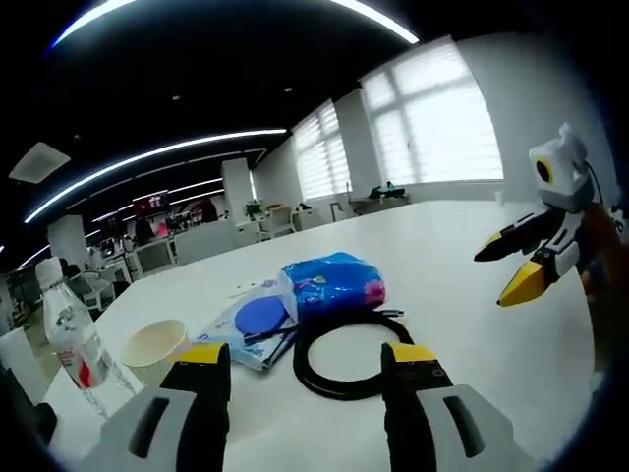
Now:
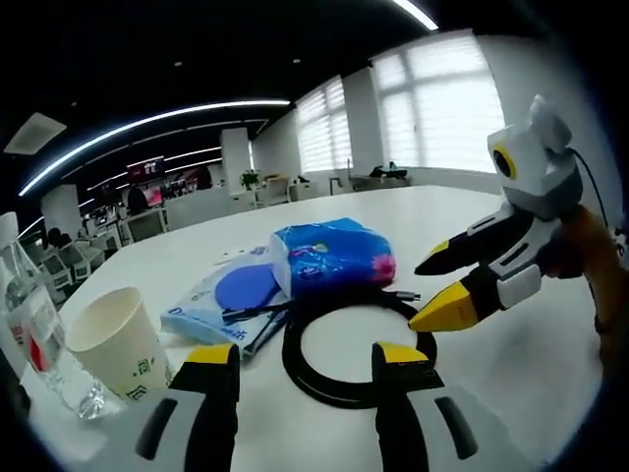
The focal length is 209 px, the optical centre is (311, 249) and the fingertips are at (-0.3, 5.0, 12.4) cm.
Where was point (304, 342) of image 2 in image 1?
[311, 355]
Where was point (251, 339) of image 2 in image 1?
[268, 355]
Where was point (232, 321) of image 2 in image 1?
[251, 342]
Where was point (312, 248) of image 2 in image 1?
[312, 280]
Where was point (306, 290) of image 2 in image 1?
[309, 315]
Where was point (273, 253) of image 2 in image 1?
[281, 285]
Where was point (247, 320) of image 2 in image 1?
[263, 341]
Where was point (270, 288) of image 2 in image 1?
[281, 315]
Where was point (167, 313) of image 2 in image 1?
[197, 339]
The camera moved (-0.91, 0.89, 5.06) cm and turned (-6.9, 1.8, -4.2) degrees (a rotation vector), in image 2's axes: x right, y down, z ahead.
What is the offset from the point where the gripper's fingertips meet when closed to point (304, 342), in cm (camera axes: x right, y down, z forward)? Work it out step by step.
In image 1: (311, 355)
Lens distortion: too large to triangulate
Depth ≈ 16.8 cm
Right of the camera ≈ -0.6 cm
Down from the camera ≈ 8.1 cm
Offset = (right, down, depth) - fingertips = (-0.6, 8.1, 16.8) - (-0.3, 5.0, 12.4) = (-0.3, 3.1, 4.4) cm
Between the fingers? no
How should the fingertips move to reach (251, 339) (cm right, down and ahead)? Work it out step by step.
In image 1: (268, 355)
Lens distortion: too large to triangulate
Depth ≈ 15.6 cm
Right of the camera ≈ -5.0 cm
Down from the camera ≈ 7.4 cm
Offset = (right, down, depth) - fingertips = (-5.0, 7.4, 15.6) - (-0.3, 5.0, 12.4) = (-4.7, 2.4, 3.2) cm
Between the fingers? no
